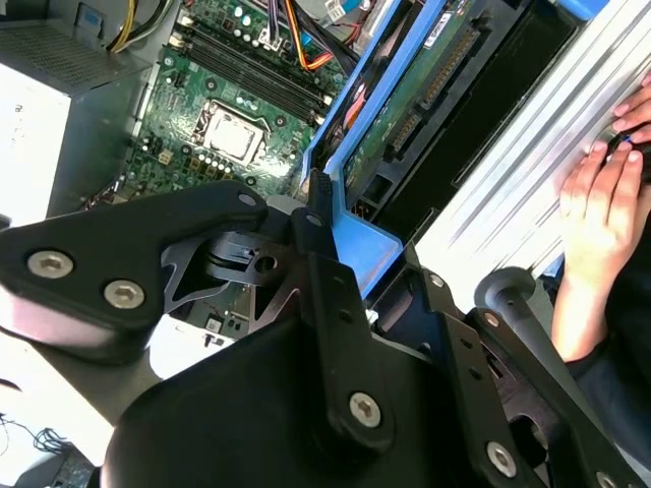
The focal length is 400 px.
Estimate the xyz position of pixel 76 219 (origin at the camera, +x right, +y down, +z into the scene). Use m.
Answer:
(-0.047, -0.004, 0.075)

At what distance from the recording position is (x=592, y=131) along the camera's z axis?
436 millimetres

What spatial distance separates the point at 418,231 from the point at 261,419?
0.095m

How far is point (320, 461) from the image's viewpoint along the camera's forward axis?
0.060 metres

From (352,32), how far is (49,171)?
0.255 metres

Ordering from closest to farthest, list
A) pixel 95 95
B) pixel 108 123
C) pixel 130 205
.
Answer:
pixel 130 205 < pixel 95 95 < pixel 108 123

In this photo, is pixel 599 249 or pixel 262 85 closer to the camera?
pixel 262 85

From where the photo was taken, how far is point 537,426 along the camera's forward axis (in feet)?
0.316

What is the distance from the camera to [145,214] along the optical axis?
0.085 metres

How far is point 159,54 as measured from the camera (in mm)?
385

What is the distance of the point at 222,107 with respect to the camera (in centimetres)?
39.9

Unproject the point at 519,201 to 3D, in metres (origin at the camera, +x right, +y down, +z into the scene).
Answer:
(0.234, -0.048, 0.481)

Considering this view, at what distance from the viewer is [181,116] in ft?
1.336

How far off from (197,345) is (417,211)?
279 mm

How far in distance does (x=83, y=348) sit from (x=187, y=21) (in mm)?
362

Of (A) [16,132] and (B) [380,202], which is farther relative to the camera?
(A) [16,132]

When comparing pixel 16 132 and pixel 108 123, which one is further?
pixel 108 123

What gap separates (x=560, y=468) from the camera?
83 millimetres

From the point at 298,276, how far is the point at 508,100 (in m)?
0.080

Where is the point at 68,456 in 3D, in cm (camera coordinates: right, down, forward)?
(-122.0, 102.9, 190.0)

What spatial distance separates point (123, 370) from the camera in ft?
0.218

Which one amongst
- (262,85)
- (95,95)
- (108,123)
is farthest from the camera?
(262,85)

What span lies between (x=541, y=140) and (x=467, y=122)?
15.12 inches
